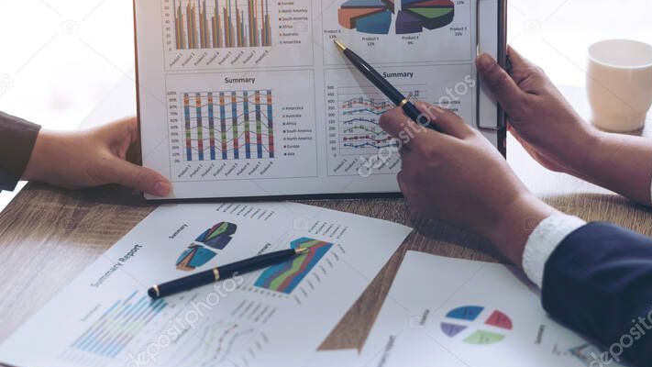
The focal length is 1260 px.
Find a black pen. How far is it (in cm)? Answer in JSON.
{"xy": [223, 272], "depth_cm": 94.7}
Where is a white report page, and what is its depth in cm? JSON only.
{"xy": [287, 61], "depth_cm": 105.0}
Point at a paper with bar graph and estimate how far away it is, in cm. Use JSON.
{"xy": [212, 314], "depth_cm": 91.6}
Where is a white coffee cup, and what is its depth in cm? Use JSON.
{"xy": [622, 83], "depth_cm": 113.4}
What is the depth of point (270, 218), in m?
1.03
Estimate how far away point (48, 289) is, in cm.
94.4
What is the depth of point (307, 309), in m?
0.92
